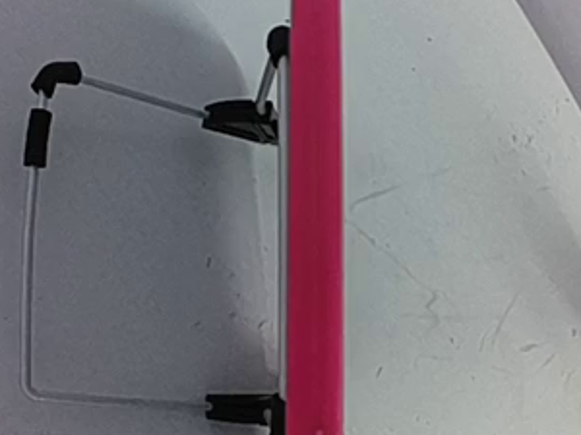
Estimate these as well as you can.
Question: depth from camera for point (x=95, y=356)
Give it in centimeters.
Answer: 30.1cm

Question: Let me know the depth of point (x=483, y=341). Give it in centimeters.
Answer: 46.3cm

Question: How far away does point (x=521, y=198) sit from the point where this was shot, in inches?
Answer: 21.5in

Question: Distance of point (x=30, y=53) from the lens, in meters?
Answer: 0.319m

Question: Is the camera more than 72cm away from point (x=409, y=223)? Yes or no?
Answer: no

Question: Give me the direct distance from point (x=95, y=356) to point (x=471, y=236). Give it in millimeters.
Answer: 301mm

